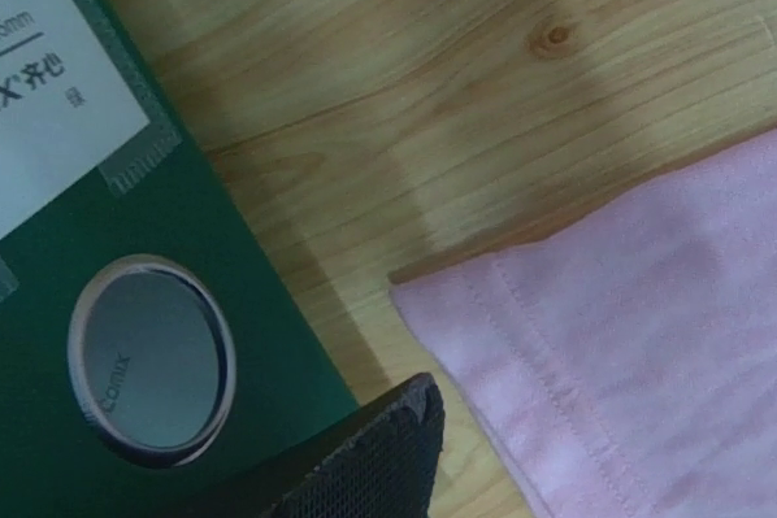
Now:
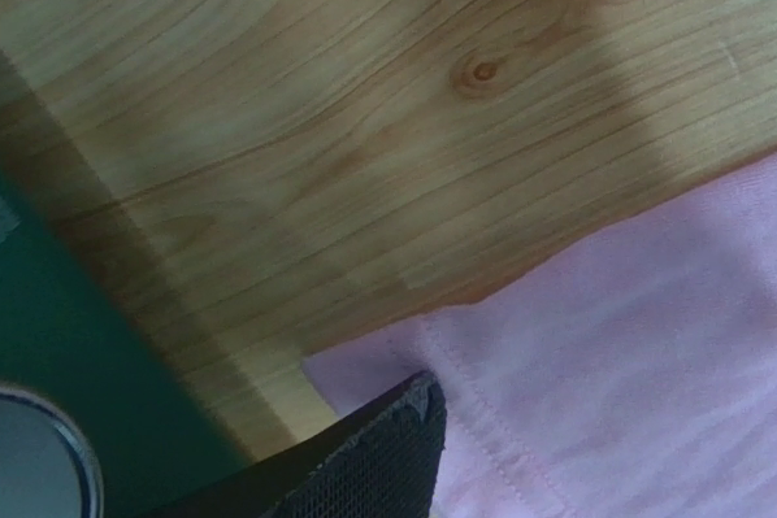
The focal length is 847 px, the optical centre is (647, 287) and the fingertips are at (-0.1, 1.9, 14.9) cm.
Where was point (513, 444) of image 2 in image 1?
[567, 378]
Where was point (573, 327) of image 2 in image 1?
[624, 269]
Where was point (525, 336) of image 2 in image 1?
[582, 276]
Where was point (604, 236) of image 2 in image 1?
[654, 186]
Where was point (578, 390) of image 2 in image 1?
[626, 329]
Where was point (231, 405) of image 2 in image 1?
[329, 326]
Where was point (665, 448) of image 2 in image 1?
[703, 390]
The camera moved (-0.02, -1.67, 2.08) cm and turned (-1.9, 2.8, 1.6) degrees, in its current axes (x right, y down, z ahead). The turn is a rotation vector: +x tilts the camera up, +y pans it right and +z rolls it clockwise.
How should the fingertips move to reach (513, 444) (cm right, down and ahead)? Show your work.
Same point in image 1: (567, 378)
Lens distortion: small
With the camera's turn undone = (567, 378) rotated by (1.9, -2.8, -1.6) degrees = (528, 353)
Parallax in y = 353 - 444 = -91 px
Pixels from centre = 353 - 287 = 66 px
Depth = (focal length * move down - pixels from centre * move ahead) / parallax = (847 * (-1.67) - 66 * 2.08) / (-91) = (-1414.49 - 137.28) / (-91) = -1551.77 / (-91) = 17.1 cm
Right of the camera = (x - centre x) * depth / focal length = (513 - 647) * 17.1 / 847 = -2.7 cm
Down from the camera = (y - centre y) * depth / focal length = (444 - 287) * 17.1 / 847 = 3.2 cm
From the fingertips = (right, down, depth) - fingertips = (-2.7, 3.2, 17.1) - (-0.1, 1.9, 14.9) = (-2.6, 1.3, 2.2) cm
Between the fingers? no
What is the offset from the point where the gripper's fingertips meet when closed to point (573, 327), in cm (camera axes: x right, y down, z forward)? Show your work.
Same point in image 1: (624, 269)
Lens distortion: small
With the camera's turn undone = (624, 269) rotated by (1.9, -2.8, -1.6) degrees = (582, 242)
Parallax in y = 242 - 327 = -85 px
Pixels from centre = 242 - 287 = -45 px
Depth = (focal length * move down - pixels from centre * move ahead) / parallax = (847 * (-1.67) - (-45) * 2.08) / (-85) = (-1414.49 - (-93.6)) / (-85) = -1320.89 / (-85) = 15.5 cm
Right of the camera = (x - centre x) * depth / focal length = (573 - 647) * 15.5 / 847 = -1.4 cm
Down from the camera = (y - centre y) * depth / focal length = (327 - 287) * 15.5 / 847 = 0.7 cm
From the fingertips = (right, down, depth) - fingertips = (-1.4, 0.7, 15.5) - (-0.1, 1.9, 14.9) = (-1.3, -1.2, 0.6) cm
Between the fingers? maybe
